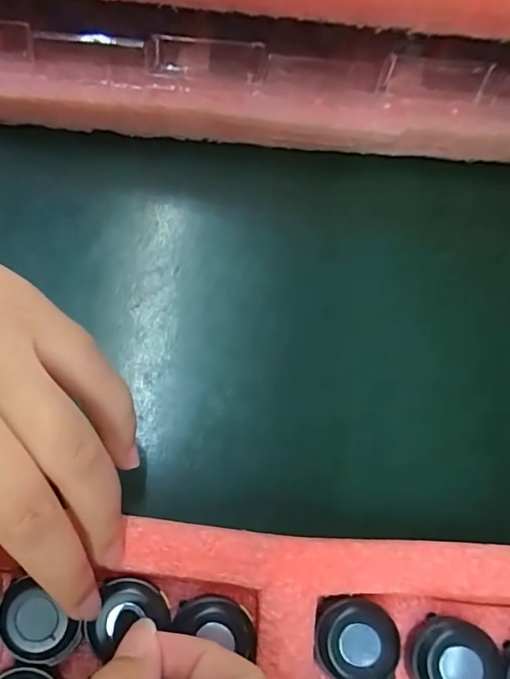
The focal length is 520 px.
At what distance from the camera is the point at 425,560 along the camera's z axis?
0.591ft

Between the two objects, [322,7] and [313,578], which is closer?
[313,578]

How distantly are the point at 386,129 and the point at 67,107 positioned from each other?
0.14 m

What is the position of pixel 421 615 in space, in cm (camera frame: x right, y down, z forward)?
(5.9, 10.3, 18.8)

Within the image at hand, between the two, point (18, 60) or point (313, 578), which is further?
point (18, 60)

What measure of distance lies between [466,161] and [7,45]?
21.6 centimetres

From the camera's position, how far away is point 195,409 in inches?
8.67

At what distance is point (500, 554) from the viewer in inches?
7.25

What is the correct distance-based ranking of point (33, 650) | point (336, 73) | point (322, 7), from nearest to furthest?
point (33, 650) → point (322, 7) → point (336, 73)

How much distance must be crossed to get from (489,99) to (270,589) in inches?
8.84

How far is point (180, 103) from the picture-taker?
0.24m

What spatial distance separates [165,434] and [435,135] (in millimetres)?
177

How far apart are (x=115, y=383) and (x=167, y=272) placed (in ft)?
0.32

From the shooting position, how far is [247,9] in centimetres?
22.6

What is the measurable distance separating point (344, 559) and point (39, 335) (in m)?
0.13

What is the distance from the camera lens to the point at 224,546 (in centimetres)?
17.2

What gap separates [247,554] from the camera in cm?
17.3

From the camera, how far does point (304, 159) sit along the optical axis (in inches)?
10.78

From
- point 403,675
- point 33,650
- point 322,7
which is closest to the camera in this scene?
point 33,650

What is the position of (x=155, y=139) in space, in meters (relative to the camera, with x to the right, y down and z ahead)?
(-0.050, -0.092, 0.259)

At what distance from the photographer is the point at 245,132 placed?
0.26 metres

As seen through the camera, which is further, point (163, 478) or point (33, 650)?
point (163, 478)

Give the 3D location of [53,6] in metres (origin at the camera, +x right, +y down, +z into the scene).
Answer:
(-0.084, -0.132, 0.221)
